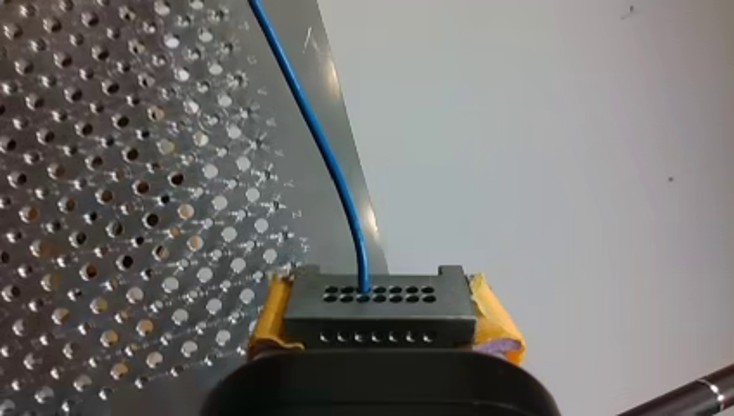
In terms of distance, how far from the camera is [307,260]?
1.083 feet

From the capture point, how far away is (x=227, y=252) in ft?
1.041

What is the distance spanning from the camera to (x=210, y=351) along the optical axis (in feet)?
1.033

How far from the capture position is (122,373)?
0.305 m

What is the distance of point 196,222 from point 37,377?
0.120 meters

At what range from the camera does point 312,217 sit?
0.331 metres

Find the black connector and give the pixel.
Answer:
(378, 307)

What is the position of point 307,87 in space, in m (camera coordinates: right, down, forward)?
(-0.039, -0.085, 0.330)

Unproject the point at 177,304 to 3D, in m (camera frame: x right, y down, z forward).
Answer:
(-0.114, 0.048, 0.310)

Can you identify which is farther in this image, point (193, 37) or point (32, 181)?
point (193, 37)

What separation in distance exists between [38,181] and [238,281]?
12.3cm

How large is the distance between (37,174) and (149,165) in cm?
5.9

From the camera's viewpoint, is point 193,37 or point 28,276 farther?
point 193,37

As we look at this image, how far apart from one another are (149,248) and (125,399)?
3.46 inches

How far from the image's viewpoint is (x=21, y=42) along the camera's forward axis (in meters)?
0.290

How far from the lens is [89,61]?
298 millimetres

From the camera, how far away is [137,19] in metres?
0.305
